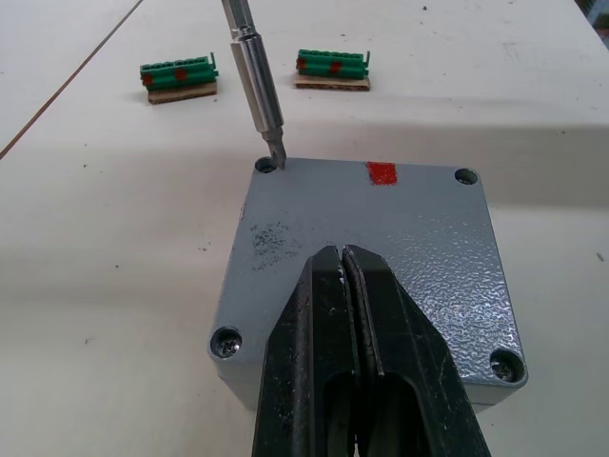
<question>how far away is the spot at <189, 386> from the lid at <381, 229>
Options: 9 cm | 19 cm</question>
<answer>9 cm</answer>
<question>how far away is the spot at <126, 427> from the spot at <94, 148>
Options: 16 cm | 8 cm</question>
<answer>16 cm</answer>
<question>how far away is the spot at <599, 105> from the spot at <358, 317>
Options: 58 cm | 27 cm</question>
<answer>27 cm</answer>
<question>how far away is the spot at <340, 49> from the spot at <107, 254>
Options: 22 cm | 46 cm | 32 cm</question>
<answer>22 cm</answer>
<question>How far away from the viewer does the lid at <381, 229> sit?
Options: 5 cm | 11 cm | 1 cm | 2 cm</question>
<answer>11 cm</answer>
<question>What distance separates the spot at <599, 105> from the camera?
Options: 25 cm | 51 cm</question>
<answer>25 cm</answer>
